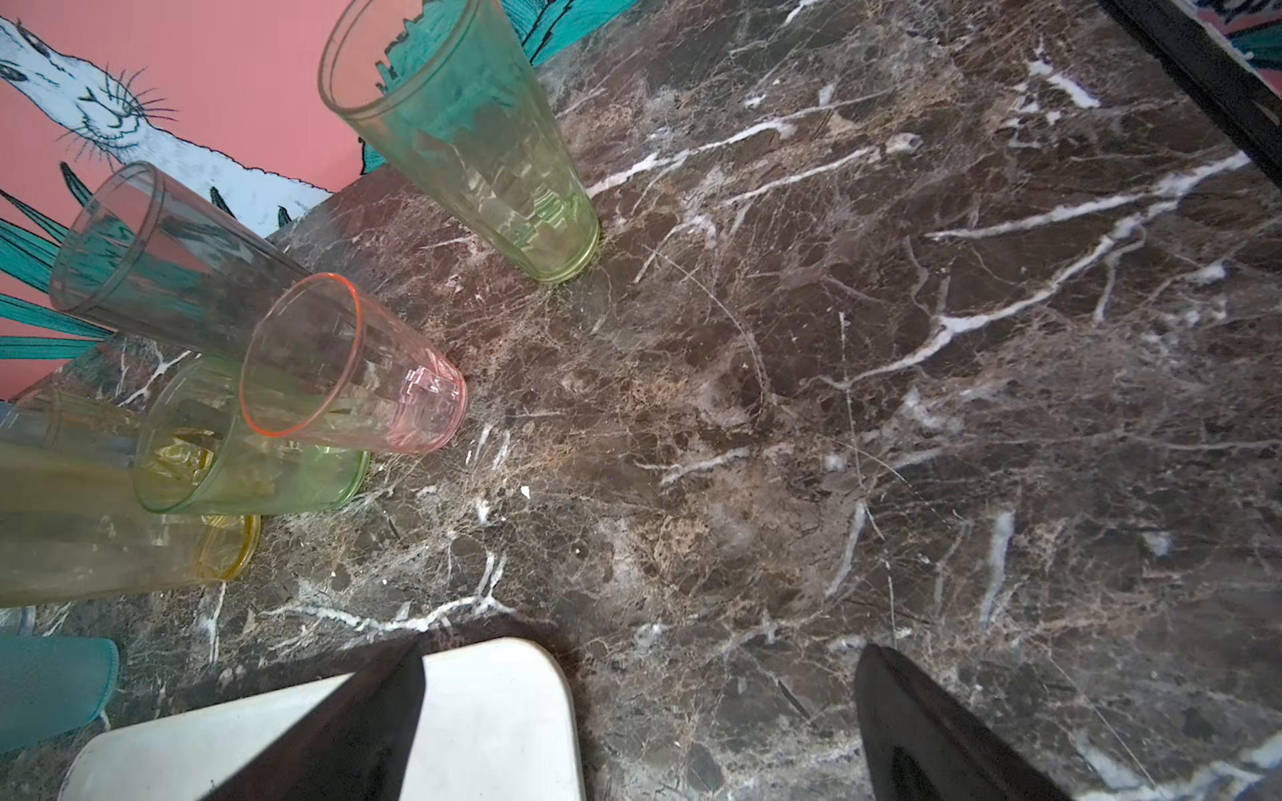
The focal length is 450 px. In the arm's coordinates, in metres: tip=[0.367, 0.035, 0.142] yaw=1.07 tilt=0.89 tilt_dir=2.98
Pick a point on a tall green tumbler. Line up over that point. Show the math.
Tall green tumbler: at (429, 81)
Going straight down, the gripper lands at: (735, 628)
Offset right in the picture: about -0.079 m
Offset up in the picture: about 0.188 m
Picture right, in the arm's axes = (cos(yaw), sin(yaw)) = (cos(1.07), sin(1.07)) = (0.480, 0.877)
Picture up, in the arm's axes = (-sin(yaw), cos(yaw)) = (-0.877, 0.480)
Move = offset right * picture right + offset up * picture up = -0.079 * (0.480, 0.877) + 0.188 * (-0.877, 0.480) = (-0.203, 0.021) m
Goal = tip + move = (0.367, 0.035) + (-0.203, 0.021) = (0.164, 0.056) m
Length of the move = sqrt((-0.203)^2 + 0.021^2) = 0.204 m
Lined up before moving (within 0.02 m)? 0.204 >= 0.02, so no
